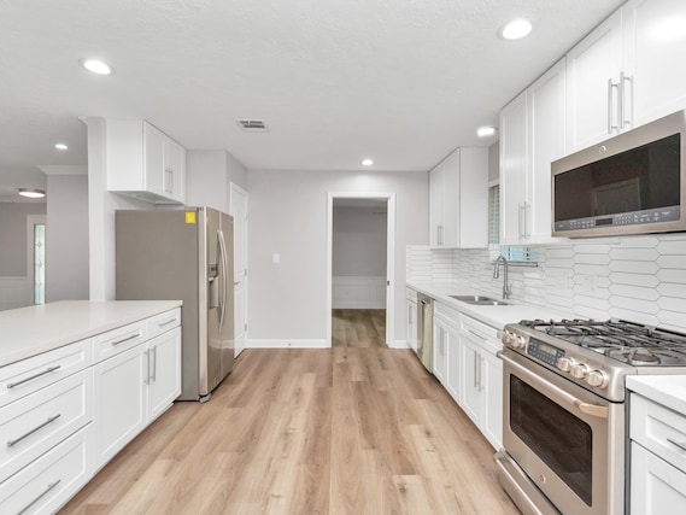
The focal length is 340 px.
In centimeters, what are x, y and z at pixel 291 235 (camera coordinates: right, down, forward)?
(-69, -29, 443)

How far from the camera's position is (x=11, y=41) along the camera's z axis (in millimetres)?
1719

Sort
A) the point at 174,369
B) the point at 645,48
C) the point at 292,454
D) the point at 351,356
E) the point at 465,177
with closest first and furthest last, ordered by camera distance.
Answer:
the point at 645,48, the point at 292,454, the point at 174,369, the point at 465,177, the point at 351,356

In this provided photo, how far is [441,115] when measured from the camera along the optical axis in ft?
8.77

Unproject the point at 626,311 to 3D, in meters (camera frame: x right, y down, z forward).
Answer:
(1.56, 0.30, 1.88)

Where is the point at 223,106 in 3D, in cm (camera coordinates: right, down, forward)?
(-90, -114, 252)

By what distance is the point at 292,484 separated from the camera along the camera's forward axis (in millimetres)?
1873

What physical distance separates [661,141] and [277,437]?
8.46 feet

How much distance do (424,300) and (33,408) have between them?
10.2ft

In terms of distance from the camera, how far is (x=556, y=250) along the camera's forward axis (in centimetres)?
250

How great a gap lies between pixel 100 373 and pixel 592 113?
2906 mm

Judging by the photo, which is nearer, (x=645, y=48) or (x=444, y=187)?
(x=645, y=48)

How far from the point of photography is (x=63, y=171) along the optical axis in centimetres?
448

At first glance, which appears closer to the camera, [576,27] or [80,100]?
[576,27]

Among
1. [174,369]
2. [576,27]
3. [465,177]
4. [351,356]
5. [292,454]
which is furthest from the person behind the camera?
[351,356]

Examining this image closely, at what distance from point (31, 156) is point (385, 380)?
15.7 ft

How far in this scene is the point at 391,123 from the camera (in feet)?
9.31

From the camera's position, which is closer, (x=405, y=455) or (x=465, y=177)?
(x=405, y=455)

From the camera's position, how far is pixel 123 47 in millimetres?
1779

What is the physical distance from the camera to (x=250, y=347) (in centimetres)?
438

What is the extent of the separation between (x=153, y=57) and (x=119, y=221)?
1504 millimetres

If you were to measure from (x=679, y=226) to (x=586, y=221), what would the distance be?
43 cm

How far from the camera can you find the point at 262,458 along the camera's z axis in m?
2.10
